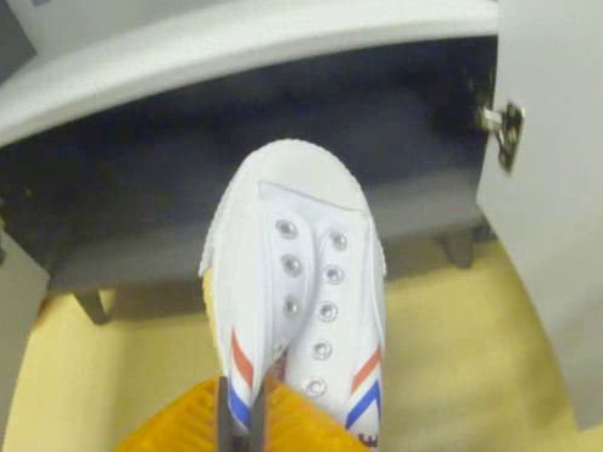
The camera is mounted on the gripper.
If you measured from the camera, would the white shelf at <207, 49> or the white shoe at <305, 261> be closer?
Pretty sure it's the white shoe.
